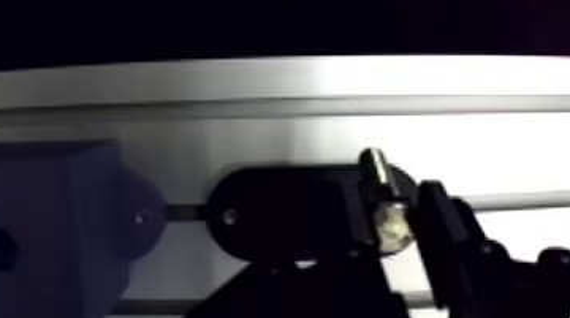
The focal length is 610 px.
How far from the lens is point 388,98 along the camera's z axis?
11.55 inches

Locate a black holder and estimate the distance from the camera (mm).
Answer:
[282, 217], 284 mm

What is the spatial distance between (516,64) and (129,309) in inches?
9.29

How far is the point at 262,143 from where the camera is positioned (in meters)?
0.291

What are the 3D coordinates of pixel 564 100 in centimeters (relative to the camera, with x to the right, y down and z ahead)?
(14.6, -3.0, 29.2)

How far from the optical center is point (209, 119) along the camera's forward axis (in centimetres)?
29.0

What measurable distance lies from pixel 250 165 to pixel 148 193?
51 mm

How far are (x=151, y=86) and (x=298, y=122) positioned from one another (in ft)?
0.240

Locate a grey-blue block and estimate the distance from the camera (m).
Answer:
(13, 241), 0.225 m

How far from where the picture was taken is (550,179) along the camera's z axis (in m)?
0.294

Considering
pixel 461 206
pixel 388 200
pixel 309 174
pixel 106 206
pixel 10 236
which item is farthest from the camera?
pixel 309 174

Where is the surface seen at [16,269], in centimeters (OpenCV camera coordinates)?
(-10.9, 4.5, 22.7)

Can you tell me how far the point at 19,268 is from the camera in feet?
0.744

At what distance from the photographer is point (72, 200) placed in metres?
0.224

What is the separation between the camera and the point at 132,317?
0.304 meters

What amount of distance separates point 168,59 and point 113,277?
107 mm

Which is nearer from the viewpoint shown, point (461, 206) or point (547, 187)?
point (461, 206)

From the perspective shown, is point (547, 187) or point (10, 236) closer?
point (10, 236)

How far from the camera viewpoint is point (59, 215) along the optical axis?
0.736 ft
